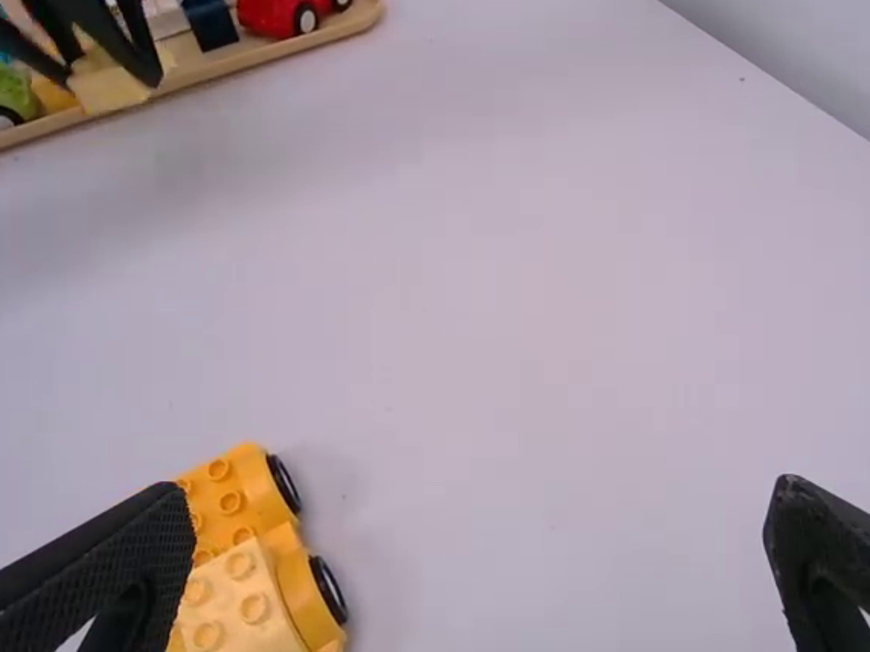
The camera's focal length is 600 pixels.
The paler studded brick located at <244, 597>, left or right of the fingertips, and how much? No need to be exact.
I'd say 3 in left.
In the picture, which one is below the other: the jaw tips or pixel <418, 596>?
Pixel <418, 596> appears below the jaw tips in the picture.
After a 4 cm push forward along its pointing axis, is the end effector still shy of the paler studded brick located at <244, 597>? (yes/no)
yes
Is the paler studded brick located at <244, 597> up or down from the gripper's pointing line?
It's down in the gripper's frame.
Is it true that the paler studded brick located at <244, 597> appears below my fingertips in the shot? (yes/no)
Yes.
